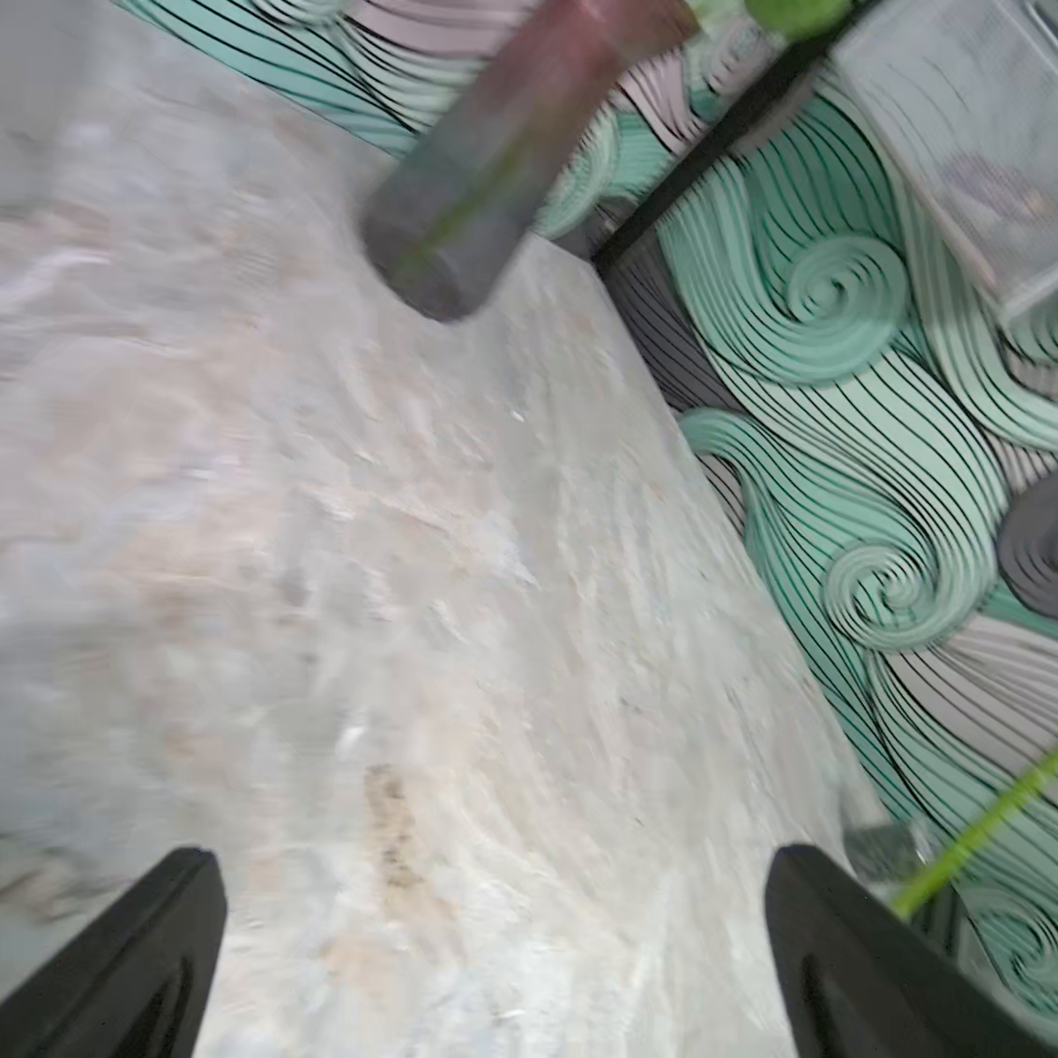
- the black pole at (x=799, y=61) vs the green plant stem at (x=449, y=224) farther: The black pole.
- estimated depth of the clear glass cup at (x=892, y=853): 45.5 cm.
